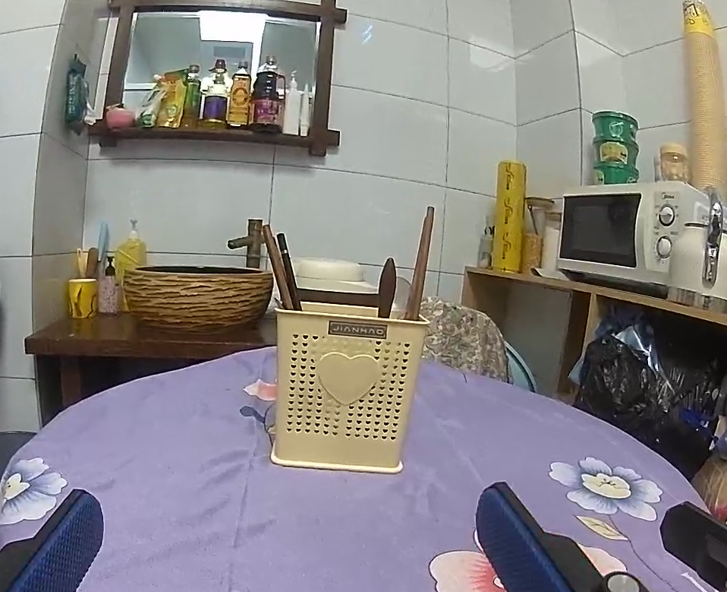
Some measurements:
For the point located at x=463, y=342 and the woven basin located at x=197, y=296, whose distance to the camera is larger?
the point located at x=463, y=342
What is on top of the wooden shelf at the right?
A white microwave
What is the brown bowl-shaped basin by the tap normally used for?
It is used for washing hands or other things under the tap.
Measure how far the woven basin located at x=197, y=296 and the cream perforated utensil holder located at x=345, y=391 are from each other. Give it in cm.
65.6 centimetres
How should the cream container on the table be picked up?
Grip it by its sides and keep it upright so the utensils don't fall out.
